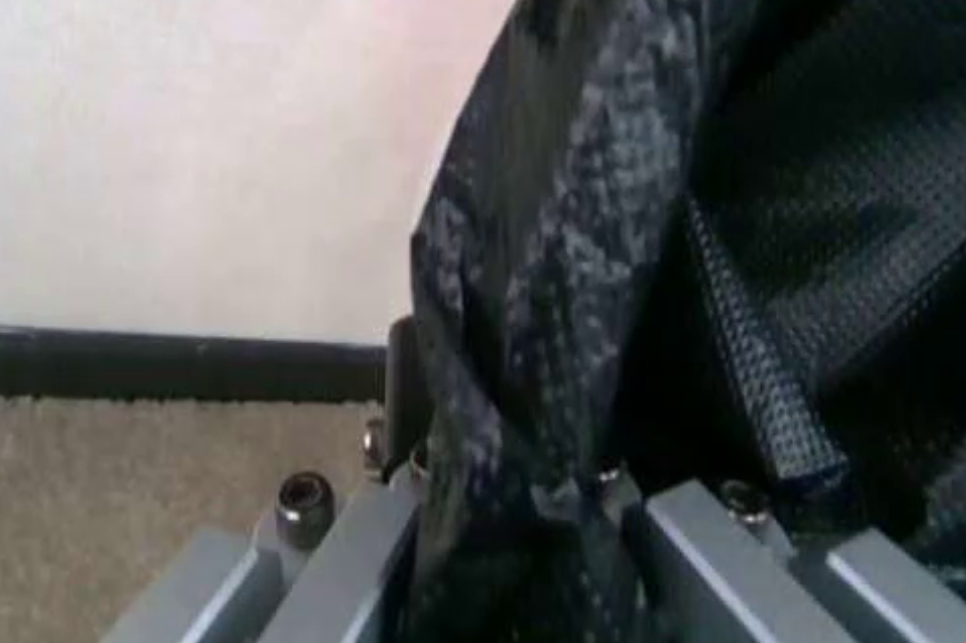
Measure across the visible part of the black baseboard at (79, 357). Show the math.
Physical span ≈ 4.3 cm
Endpoints: (79, 396), (80, 333)
Span in the image = sqrt((80 - 79)^2 + (396 - 333)^2) = 63 px
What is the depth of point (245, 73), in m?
0.34
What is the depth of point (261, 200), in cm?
40.5
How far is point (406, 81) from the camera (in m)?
0.38
